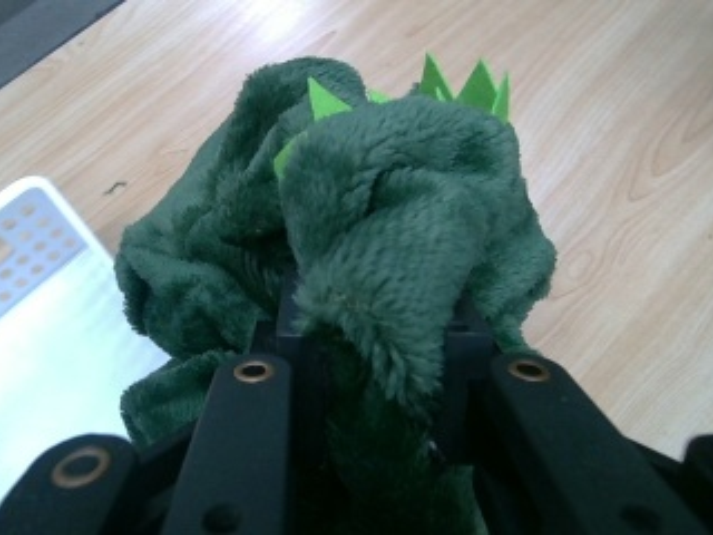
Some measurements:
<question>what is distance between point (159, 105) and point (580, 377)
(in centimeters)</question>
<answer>37.4 cm</answer>
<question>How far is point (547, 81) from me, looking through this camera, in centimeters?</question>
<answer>39.3 cm</answer>
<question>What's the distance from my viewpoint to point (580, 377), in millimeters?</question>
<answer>304 mm</answer>
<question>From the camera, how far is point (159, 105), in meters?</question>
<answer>0.392 m</answer>
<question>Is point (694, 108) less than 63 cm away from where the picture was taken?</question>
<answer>Yes</answer>
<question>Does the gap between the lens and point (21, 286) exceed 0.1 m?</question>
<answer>Yes</answer>
